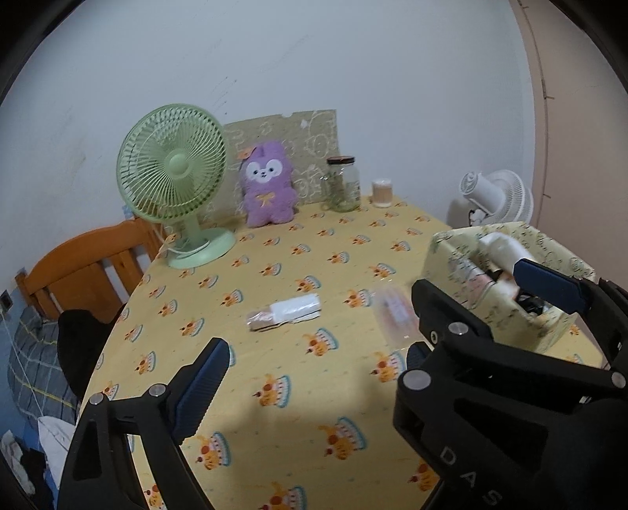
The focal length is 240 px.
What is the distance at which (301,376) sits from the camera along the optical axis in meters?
0.231

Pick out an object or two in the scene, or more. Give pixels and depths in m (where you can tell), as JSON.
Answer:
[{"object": "tabletop", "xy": [274, 431], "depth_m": 0.180}, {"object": "fabric basket", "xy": [550, 251]}]

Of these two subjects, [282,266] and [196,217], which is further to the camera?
[196,217]

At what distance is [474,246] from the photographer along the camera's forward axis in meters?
0.255

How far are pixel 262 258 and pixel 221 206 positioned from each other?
1.018ft

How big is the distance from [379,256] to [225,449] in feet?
1.190

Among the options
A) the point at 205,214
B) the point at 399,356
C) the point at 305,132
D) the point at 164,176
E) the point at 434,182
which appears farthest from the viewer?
the point at 434,182

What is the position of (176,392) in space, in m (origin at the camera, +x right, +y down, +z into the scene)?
(-0.051, 0.042, 0.069)

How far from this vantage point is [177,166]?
0.320 meters

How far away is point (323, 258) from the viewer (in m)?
0.424

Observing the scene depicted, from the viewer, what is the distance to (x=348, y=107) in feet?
1.881

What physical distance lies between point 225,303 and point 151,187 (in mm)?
237

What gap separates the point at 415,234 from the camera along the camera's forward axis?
1.538 ft

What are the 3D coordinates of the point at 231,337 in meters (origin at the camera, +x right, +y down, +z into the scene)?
(-0.107, 0.079, 0.286)

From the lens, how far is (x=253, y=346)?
0.271m

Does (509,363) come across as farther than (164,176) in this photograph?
No

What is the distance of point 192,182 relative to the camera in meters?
0.364

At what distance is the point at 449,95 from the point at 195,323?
3.252 ft
